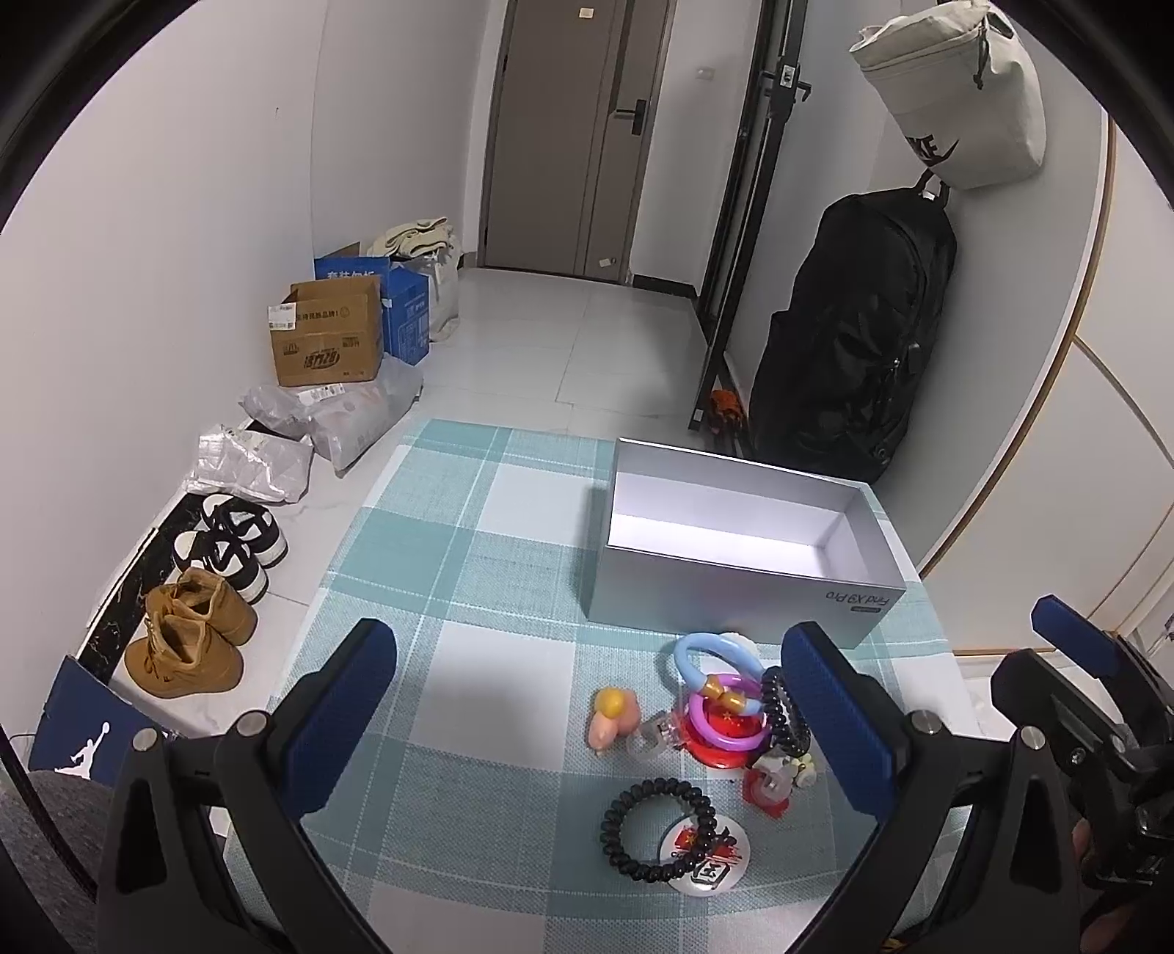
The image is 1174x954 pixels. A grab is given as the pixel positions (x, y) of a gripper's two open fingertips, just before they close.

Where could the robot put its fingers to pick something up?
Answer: [[591, 664], [635, 787]]

